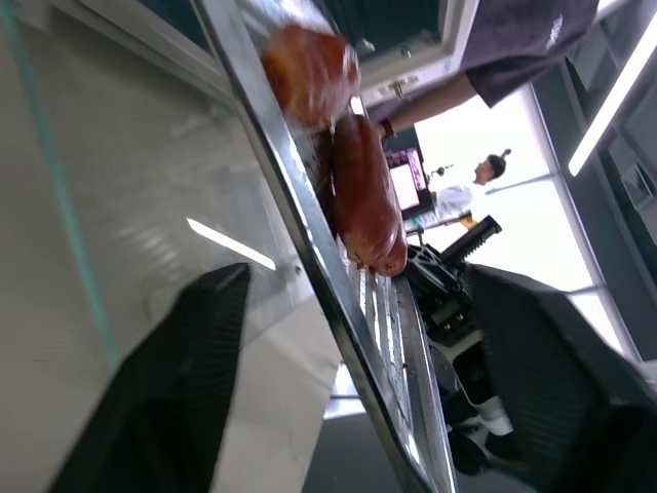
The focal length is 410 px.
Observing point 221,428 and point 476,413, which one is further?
point 476,413

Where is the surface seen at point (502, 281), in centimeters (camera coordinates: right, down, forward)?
(3.7, 0.7, 8.5)

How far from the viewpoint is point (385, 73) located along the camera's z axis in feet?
1.128

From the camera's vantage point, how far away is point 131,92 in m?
0.193

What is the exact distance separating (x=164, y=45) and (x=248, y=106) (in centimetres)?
19.3

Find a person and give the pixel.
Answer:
[482, 169]

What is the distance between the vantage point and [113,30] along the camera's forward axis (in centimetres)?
19.1

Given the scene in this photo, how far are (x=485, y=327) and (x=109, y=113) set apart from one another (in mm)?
176

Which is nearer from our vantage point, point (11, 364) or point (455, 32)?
point (11, 364)

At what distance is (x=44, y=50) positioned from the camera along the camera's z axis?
15.3 cm

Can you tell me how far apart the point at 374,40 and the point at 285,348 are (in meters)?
0.263

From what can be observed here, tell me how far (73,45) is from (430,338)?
0.244 metres

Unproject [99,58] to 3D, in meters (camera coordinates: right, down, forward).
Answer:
(-0.103, -0.085, 0.179)

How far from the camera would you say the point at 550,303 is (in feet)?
0.237

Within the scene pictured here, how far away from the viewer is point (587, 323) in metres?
0.068

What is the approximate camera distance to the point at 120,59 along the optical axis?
191 mm

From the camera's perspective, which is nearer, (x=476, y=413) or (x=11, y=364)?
(x=11, y=364)

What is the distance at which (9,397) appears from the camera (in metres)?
0.117
